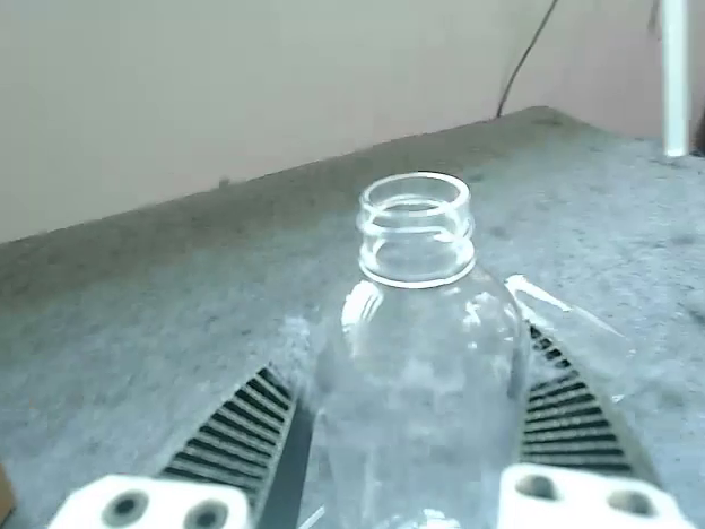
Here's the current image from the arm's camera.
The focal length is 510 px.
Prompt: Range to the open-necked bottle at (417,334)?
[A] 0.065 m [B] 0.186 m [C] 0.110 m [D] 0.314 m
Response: [C]

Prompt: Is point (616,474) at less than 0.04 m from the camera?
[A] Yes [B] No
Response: [B]

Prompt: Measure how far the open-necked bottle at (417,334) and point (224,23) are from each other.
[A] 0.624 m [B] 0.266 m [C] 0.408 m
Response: [C]

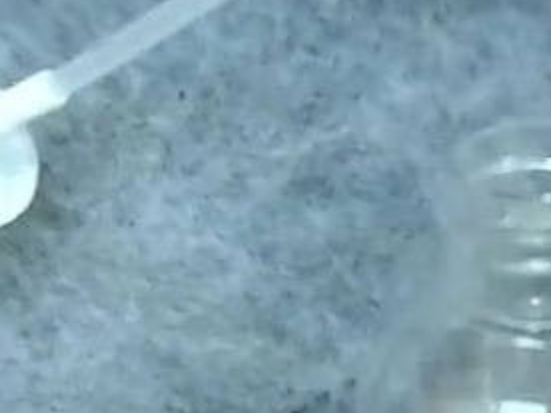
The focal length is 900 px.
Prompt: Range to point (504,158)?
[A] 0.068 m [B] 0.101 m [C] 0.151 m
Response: [B]

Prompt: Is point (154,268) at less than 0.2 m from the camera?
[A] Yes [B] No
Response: [A]

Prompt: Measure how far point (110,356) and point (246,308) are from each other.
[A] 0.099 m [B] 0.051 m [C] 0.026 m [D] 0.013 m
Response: [C]

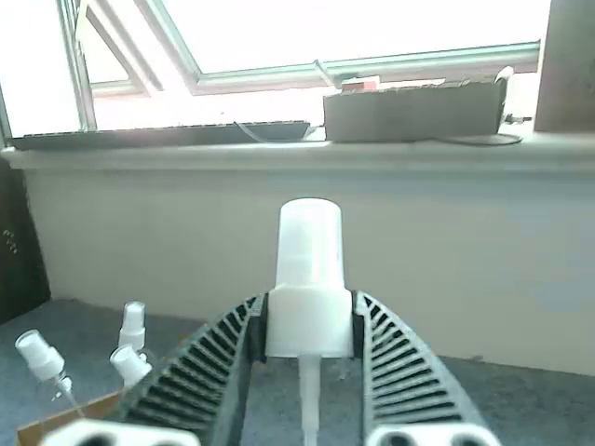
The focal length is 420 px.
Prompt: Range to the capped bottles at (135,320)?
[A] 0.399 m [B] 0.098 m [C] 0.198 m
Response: [A]

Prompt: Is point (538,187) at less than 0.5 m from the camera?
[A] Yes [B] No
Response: [A]

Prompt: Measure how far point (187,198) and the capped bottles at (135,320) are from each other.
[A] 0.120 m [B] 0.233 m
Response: [B]

